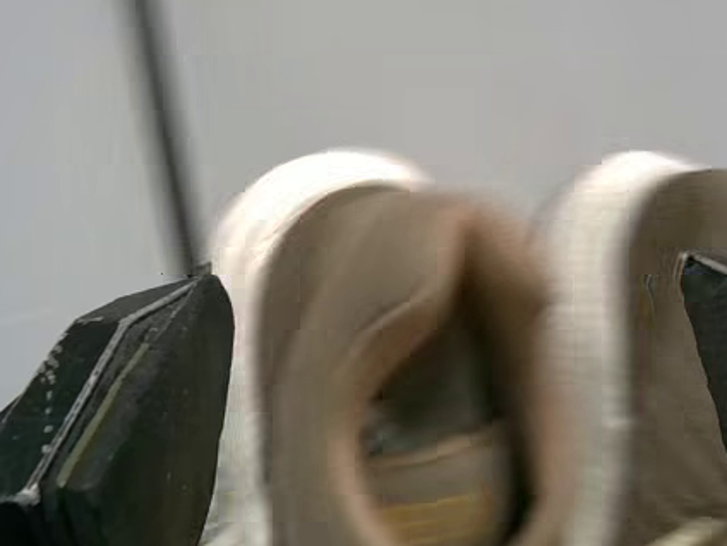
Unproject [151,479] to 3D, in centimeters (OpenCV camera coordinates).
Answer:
(-2.2, 2.1, 7.0)

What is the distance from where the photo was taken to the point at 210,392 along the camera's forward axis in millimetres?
93

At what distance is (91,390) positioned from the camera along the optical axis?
0.07m

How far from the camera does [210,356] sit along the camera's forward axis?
0.305 feet

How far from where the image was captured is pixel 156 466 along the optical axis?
0.236ft

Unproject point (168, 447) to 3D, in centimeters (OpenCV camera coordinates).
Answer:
(-2.1, 1.9, 7.5)

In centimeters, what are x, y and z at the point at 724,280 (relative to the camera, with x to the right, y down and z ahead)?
(4.9, 0.1, 9.0)

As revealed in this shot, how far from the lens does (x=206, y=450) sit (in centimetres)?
9.0

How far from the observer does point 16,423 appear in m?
0.06

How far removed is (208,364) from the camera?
0.301ft

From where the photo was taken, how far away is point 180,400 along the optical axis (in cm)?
7.9

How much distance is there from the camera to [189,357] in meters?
0.08
